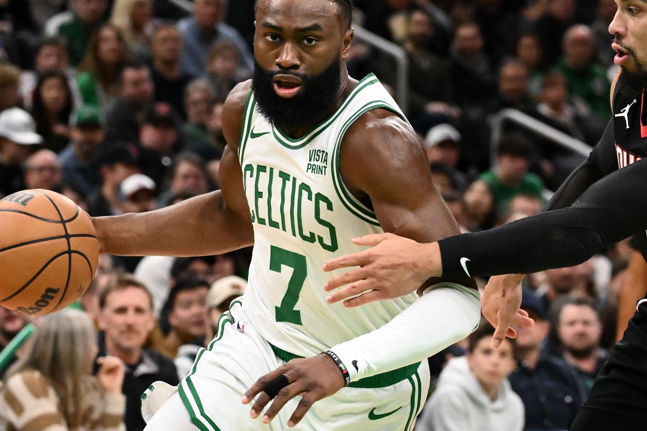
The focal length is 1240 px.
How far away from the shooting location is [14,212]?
4212mm

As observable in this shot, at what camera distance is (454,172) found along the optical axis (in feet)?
33.4

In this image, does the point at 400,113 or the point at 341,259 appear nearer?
the point at 341,259

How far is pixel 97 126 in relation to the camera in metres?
9.57

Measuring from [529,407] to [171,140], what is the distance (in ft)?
12.9

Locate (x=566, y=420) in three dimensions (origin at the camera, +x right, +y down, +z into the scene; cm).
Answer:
(145, 123, 736)

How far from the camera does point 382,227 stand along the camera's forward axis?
154 inches

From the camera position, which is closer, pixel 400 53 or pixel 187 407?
pixel 187 407

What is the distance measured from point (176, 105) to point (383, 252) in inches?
299

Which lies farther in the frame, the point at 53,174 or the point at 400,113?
the point at 53,174

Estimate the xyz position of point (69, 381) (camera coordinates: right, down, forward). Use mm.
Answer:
(-1285, 841, 6333)

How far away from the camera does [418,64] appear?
11821 millimetres

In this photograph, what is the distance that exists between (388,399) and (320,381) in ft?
2.46

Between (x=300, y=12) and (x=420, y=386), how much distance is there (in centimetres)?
131

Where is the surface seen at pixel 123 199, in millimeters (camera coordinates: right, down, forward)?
(-1405, -112, 8755)

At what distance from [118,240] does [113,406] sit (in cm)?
220

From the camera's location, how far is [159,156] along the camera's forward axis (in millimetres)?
9716

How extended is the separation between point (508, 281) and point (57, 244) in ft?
5.00

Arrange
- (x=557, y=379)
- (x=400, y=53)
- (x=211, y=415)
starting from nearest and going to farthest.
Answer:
(x=211, y=415) < (x=557, y=379) < (x=400, y=53)

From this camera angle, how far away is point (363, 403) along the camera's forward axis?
158 inches

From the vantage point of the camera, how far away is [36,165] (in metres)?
8.58

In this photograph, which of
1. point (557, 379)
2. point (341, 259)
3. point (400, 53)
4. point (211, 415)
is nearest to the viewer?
point (341, 259)

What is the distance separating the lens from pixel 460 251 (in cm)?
333
